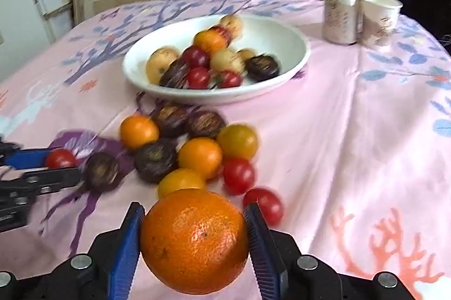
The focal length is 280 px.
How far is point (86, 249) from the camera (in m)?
0.204
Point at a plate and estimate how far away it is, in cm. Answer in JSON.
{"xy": [267, 35], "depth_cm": 41.1}
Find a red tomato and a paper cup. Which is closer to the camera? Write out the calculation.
Red tomato: at (270, 203), depth ≈ 18.8 cm
Paper cup: at (379, 11), depth ≈ 32.3 cm
Compare the depths: 18.8 < 32.3
Closer to the camera: red tomato
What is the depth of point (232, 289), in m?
0.164
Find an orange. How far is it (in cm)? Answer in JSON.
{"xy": [194, 248], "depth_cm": 9.2}
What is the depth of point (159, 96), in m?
0.313
